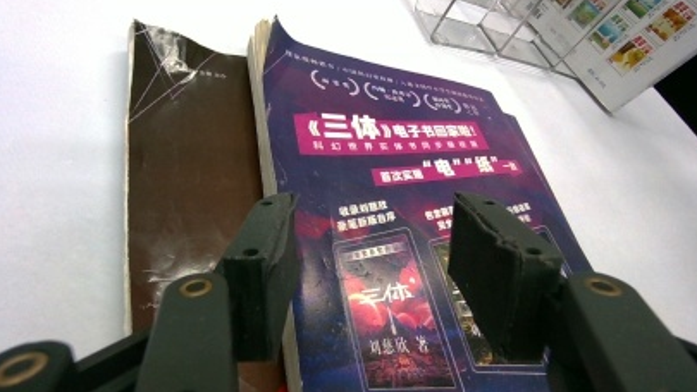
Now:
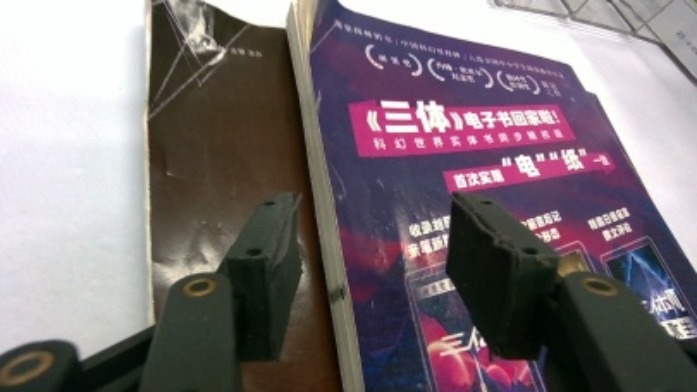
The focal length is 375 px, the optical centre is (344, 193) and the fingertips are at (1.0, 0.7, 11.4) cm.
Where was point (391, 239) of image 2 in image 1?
[323, 216]
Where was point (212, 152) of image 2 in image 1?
[181, 150]
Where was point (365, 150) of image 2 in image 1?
[305, 149]
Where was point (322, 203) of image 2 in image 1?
[269, 189]
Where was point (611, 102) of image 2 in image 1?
[531, 123]
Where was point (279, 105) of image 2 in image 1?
[239, 117]
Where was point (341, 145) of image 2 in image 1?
[285, 145]
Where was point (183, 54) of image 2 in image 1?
[159, 73]
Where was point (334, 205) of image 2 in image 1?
[277, 188]
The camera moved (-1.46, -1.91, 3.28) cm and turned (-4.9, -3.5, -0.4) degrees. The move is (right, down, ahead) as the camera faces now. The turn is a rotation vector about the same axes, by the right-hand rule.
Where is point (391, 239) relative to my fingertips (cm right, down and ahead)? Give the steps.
Same point in image 1: (323, 216)
Lens distortion: small
With the camera's turn undone = (323, 216) rotated by (4.9, 3.5, 0.4) degrees = (346, 184)
Disparity in y = 184 - 239 = -55 px
Pixels from centre = 184 - 193 = -9 px
Depth = (focal length * move down - pixels from centre * move ahead) / disparity = (375 * (-1.91) - (-9) * 3.28) / (-55) = (-716.25 - (-29.52)) / (-55) = -686.73 / (-55) = 12.5 cm
Right of the camera = (x - centre x) * depth / focal length = (391 - 344) * 12.5 / 375 = 1.6 cm
Down from the camera = (y - centre y) * depth / focal length = (239 - 193) * 12.5 / 375 = 1.5 cm
From the fingertips = (right, down, depth) - fingertips = (1.6, 1.5, 12.5) - (1.0, 0.7, 11.4) = (0.6, 0.8, 1.1) cm
Between the fingers? maybe
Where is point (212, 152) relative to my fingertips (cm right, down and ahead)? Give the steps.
Same point in image 1: (181, 150)
Lens distortion: small
With the camera's turn undone = (181, 150) rotated by (4.9, 3.5, 0.4) degrees = (206, 117)
Disparity in y = 117 - 152 = -35 px
Pixels from centre = 117 - 193 = -76 px
Depth = (focal length * move down - pixels from centre * move ahead) / disparity = (375 * (-1.91) - (-76) * 3.28) / (-35) = (-716.25 - (-249.28)) / (-35) = -466.97 / (-35) = 13.3 cm
Right of the camera = (x - centre x) * depth / focal length = (212 - 344) * 13.3 / 375 = -4.7 cm
Down from the camera = (y - centre y) * depth / focal length = (152 - 193) * 13.3 / 375 = -1.5 cm
From the fingertips = (right, down, depth) - fingertips = (-4.7, -1.5, 13.3) - (1.0, 0.7, 11.4) = (-5.7, -2.2, 1.9) cm
Between the fingers? no
